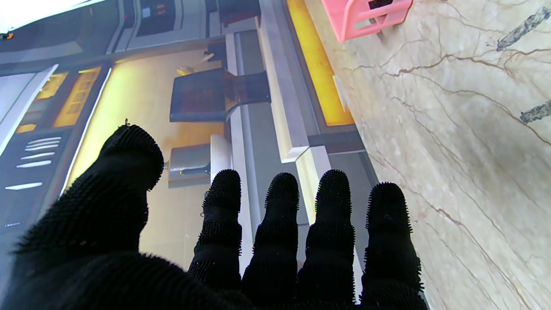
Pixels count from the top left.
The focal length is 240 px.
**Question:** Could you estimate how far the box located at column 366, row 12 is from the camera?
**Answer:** 10.7 inches

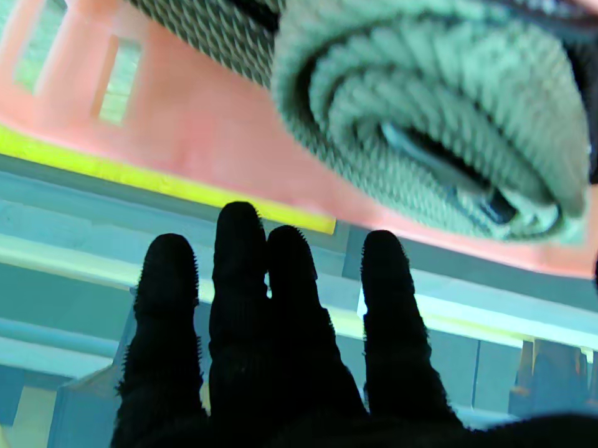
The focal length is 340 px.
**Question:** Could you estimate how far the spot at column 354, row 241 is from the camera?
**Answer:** 17.4 inches

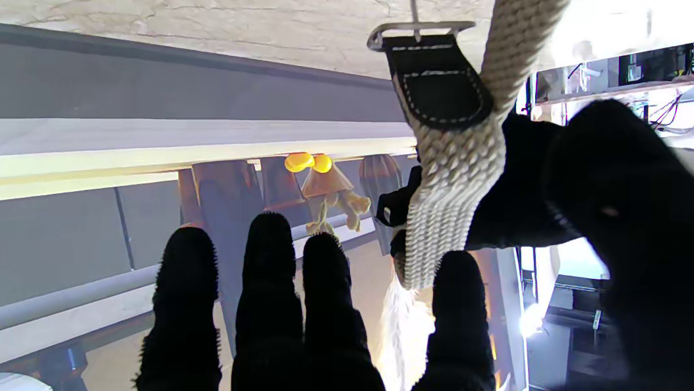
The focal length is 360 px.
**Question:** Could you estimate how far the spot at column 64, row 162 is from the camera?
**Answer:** 12.8 inches

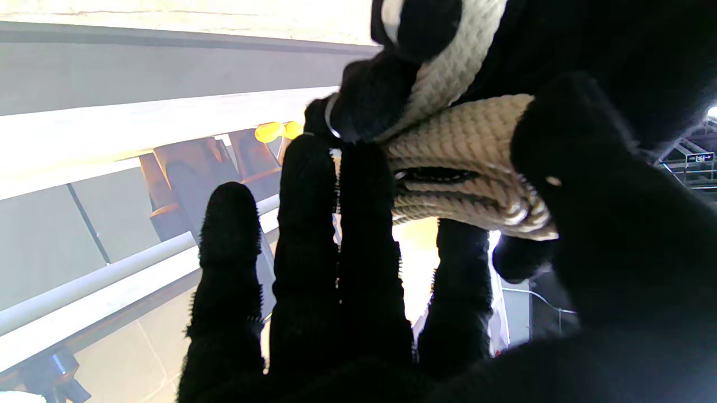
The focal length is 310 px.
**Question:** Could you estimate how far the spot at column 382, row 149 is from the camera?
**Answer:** 4.2 inches

